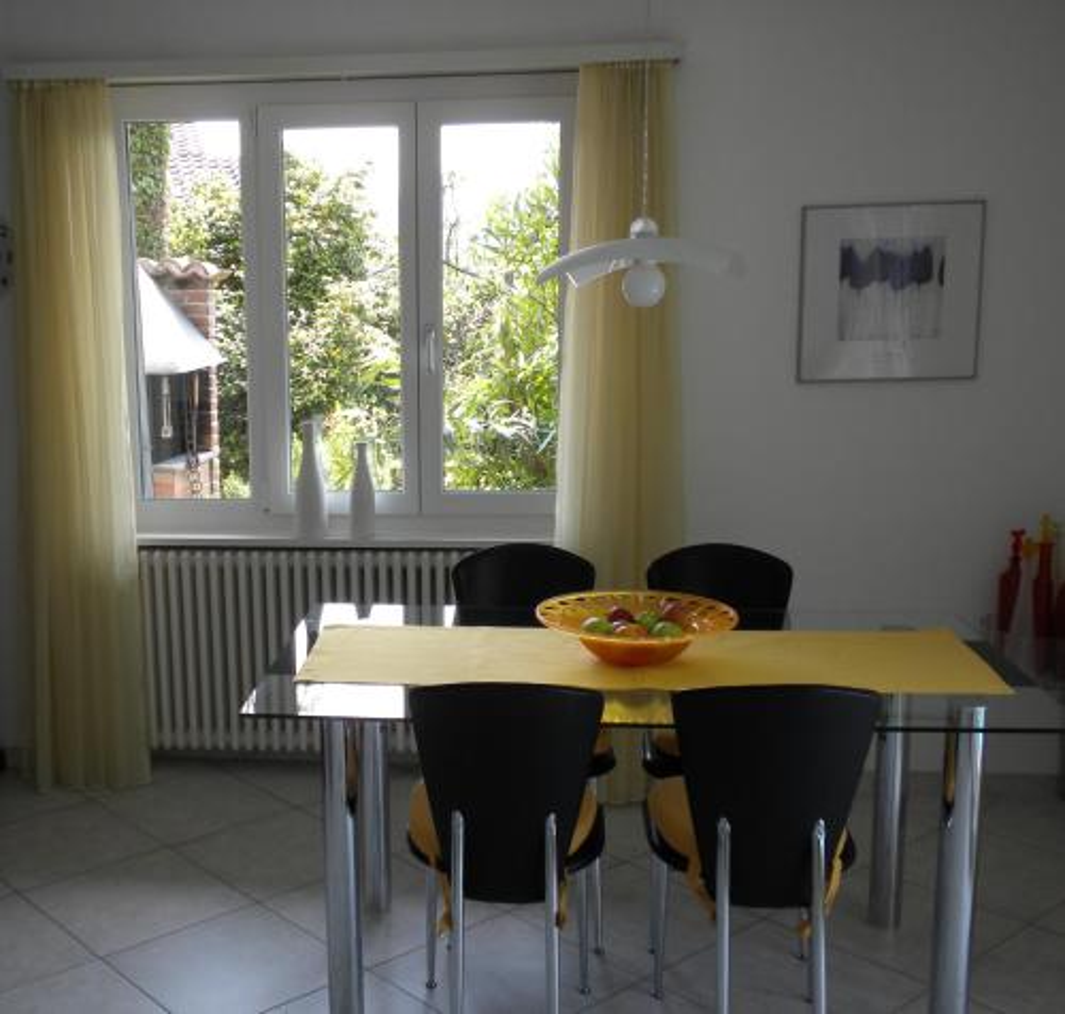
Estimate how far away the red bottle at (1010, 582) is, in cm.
387.5
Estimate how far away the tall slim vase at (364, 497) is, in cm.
400.8
